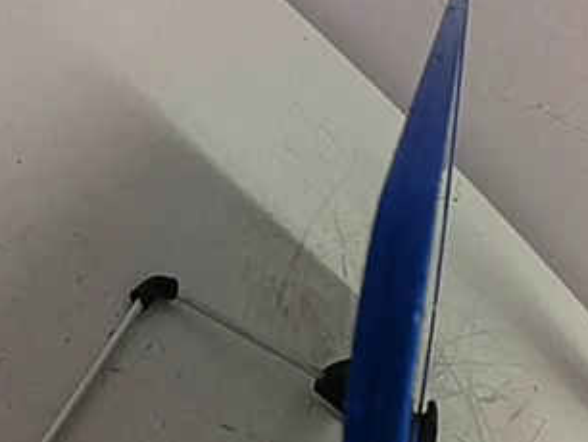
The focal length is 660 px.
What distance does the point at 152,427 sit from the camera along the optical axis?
261 mm

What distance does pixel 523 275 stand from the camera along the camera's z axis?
60.9cm

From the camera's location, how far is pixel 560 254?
672 millimetres

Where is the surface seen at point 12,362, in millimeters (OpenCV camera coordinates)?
(-114, 54, 242)

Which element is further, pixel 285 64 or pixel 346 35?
pixel 346 35

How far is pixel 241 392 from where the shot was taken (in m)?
0.30

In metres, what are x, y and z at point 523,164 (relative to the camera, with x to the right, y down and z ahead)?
(0.246, -0.064, 0.675)

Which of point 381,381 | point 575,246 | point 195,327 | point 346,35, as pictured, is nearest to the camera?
point 381,381

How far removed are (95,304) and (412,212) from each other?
25.1 cm

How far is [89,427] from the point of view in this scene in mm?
243

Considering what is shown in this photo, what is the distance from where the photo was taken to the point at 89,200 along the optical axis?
0.33 m

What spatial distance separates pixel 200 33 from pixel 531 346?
15.11 inches

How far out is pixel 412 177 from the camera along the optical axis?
67 mm

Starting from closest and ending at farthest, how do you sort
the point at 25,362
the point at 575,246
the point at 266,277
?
the point at 25,362 < the point at 266,277 < the point at 575,246

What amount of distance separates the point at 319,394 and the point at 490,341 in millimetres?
203

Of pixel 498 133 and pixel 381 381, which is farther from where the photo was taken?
pixel 498 133

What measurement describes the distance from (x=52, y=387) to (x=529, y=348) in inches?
15.64

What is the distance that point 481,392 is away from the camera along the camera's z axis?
1.392ft

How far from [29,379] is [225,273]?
137mm

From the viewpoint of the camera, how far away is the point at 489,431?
0.40 m

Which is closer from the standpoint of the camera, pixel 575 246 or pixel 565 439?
pixel 565 439

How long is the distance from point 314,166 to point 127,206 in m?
0.19

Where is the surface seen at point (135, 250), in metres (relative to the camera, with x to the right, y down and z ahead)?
(-0.081, 0.014, 0.327)
